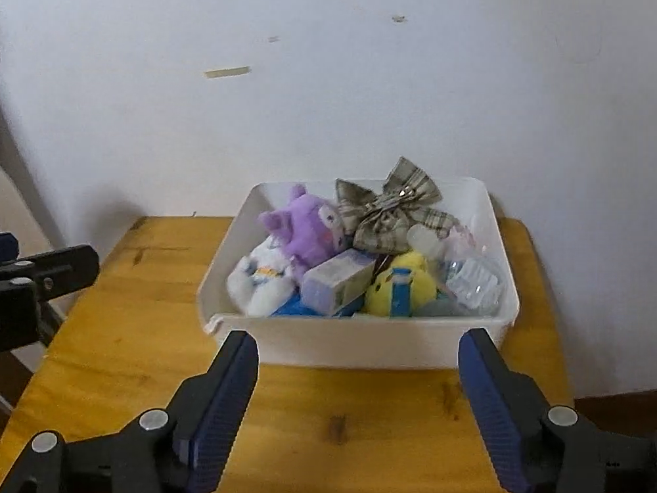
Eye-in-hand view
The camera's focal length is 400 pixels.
Q: The arm must reach the white plush near (257, 278), starting from the plaid bow; which direction across the image is that, left or right?
A: left
Q: If the white plush near (257, 278) were slid straight toward the plaid bow, would it move left or right across the image?
A: right
